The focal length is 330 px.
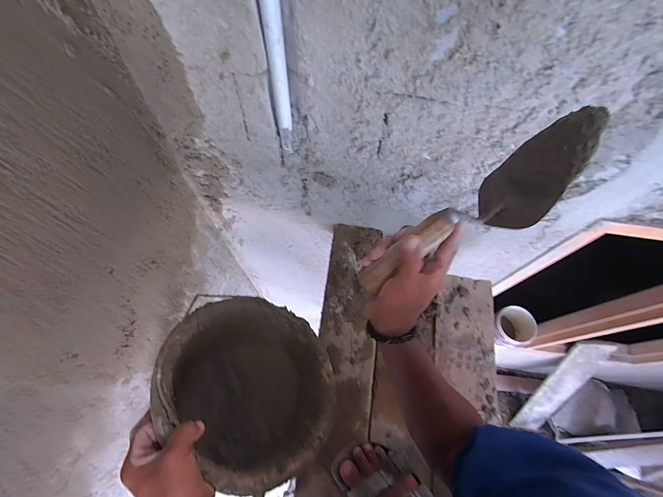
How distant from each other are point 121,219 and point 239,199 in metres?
0.256

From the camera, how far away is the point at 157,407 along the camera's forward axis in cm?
37.8

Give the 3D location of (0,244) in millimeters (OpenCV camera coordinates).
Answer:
(-331, -4, 333)

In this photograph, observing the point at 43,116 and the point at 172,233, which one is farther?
the point at 172,233

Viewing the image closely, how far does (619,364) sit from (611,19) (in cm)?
211.1

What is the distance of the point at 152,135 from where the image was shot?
550 mm

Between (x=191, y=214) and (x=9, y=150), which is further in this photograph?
(x=191, y=214)

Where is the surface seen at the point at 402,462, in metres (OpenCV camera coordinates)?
(0.122, 0.367, 0.572)

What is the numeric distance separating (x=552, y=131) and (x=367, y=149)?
0.282 meters

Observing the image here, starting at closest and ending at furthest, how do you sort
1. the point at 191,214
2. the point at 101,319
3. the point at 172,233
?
the point at 101,319
the point at 172,233
the point at 191,214

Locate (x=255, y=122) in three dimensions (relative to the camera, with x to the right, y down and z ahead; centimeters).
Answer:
(-12.3, -20.3, 53.5)

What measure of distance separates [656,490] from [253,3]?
106.91 inches

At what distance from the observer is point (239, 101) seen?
501 millimetres

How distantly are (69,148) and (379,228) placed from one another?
559 mm

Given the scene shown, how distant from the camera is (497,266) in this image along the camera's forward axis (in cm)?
84.6

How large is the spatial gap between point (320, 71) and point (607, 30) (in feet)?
1.018

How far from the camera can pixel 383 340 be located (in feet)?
1.252

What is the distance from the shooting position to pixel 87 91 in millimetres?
409

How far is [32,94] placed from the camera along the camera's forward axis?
0.343 m

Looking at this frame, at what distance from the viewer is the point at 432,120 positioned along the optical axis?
477 mm

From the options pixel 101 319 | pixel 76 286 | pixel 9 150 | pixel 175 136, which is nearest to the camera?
pixel 9 150

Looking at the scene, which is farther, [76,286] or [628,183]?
[628,183]

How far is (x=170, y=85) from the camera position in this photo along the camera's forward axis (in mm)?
485
